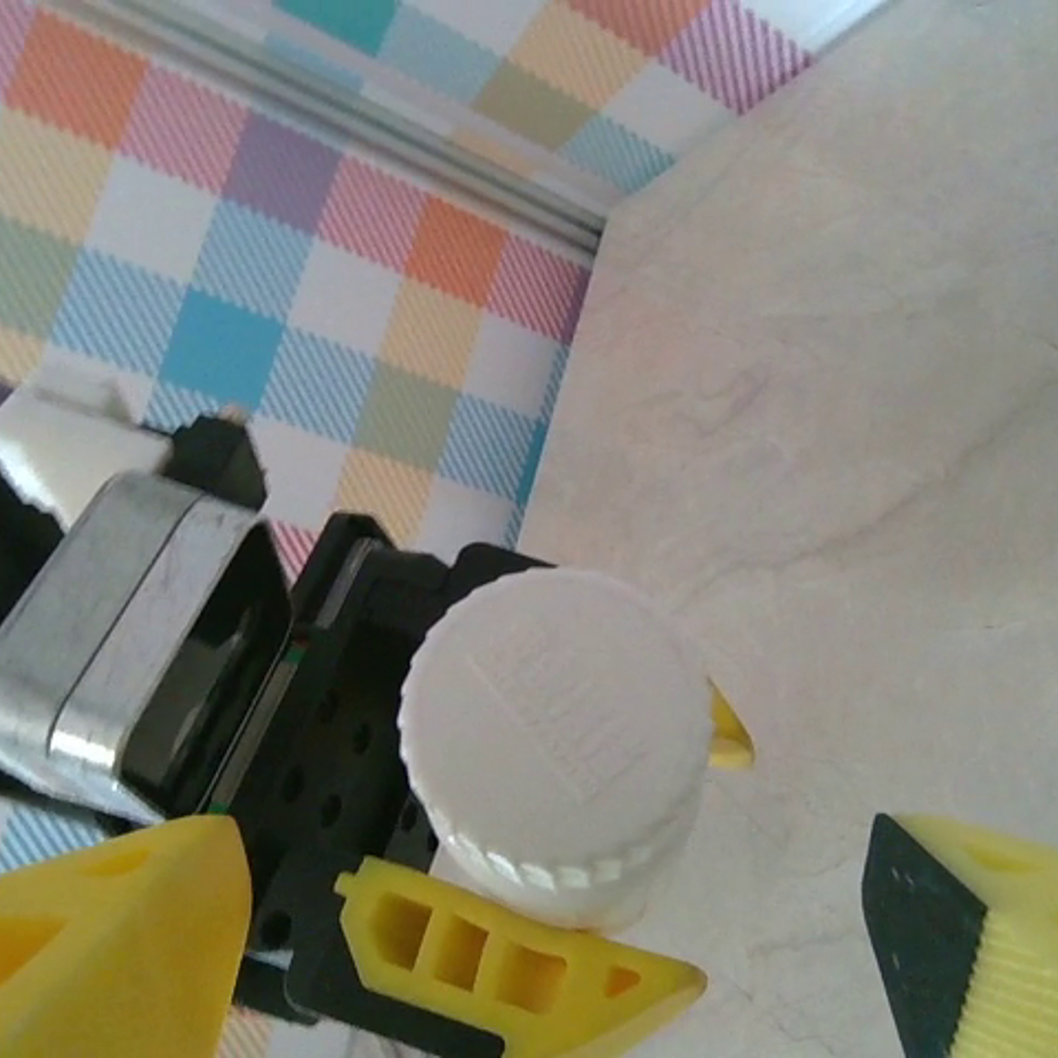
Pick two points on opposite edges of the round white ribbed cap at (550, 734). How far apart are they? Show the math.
Real size ≈ 4.2 cm
Endpoints: (422, 648), (689, 827)
Apparent size = √((689 - 422)² + (827 - 648)²) = 321 px
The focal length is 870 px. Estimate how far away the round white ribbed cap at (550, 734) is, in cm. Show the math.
Distance = focal length · real size / apparent size = 870 · 4.2 / 321 = 11.4 cm
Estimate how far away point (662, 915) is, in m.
0.458
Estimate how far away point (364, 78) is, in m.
0.761
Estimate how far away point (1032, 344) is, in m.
0.357
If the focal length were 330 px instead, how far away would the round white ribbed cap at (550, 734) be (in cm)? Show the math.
Distance = focal length · real size / apparent size = 330 · 4.2 / 321 = 4.3 cm
